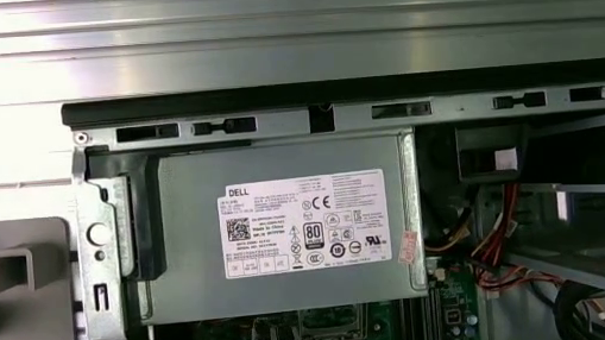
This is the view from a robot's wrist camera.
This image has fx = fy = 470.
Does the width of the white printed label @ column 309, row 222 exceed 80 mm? No.
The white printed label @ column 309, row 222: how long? 8 cm.
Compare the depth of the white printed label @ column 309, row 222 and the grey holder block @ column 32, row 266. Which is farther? The grey holder block.
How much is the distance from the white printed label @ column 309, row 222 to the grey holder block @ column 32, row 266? 21 cm.
